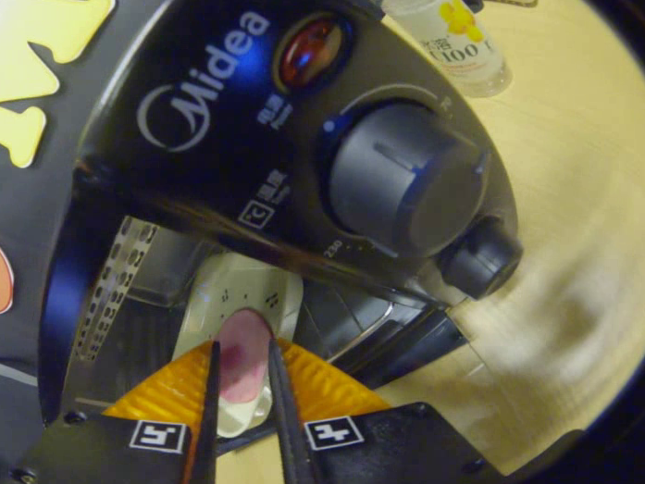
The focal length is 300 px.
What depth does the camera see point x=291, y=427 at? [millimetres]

It's roughly 70 mm from the lens.

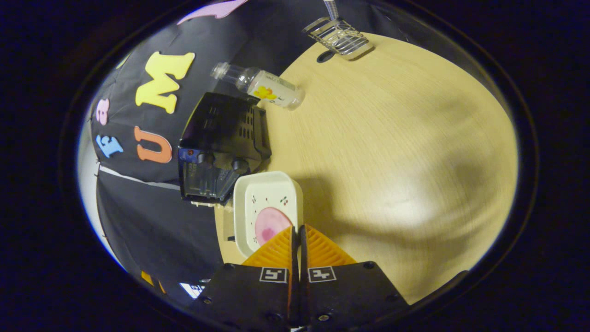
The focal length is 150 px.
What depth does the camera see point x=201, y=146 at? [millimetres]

It's roughly 214 mm from the lens.

